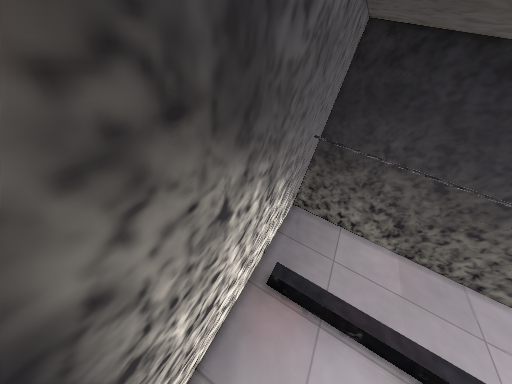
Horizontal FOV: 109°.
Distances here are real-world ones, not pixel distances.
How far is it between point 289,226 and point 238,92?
3.003ft

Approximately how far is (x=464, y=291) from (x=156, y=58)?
139.5 centimetres

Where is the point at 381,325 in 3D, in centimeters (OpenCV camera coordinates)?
(41.8, 44.4, 61.2)

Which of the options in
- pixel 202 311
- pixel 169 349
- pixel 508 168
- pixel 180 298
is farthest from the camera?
pixel 508 168

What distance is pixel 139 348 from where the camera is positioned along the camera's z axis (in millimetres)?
175

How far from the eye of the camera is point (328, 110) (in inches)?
27.12

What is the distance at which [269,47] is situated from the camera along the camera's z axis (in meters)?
0.150

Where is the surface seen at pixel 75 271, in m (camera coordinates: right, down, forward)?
(-0.085, 0.037, 0.086)

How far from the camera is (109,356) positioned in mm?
138

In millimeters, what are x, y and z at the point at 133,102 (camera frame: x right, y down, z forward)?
(-51, -37, 77)

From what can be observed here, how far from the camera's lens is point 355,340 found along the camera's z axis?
64.3cm

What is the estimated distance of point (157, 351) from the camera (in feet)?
0.714

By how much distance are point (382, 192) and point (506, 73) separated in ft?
1.602

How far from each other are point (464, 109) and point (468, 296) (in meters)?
0.849

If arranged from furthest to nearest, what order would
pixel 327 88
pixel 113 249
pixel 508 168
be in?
pixel 508 168
pixel 327 88
pixel 113 249

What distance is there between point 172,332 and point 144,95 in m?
0.276

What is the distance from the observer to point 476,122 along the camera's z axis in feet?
1.964

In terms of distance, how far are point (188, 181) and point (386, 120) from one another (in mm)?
840

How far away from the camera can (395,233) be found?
0.921m

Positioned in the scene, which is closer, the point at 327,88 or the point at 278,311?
the point at 327,88

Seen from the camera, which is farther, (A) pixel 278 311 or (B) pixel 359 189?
(B) pixel 359 189

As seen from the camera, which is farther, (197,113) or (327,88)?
(327,88)

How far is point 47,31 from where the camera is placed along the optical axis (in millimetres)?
50
